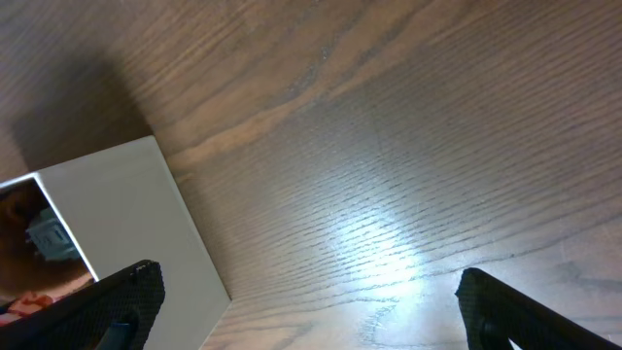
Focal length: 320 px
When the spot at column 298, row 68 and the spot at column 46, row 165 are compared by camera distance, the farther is the spot at column 46, row 165.
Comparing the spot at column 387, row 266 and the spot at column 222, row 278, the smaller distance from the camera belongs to the spot at column 387, row 266.
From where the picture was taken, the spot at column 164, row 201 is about 0.28 meters away.
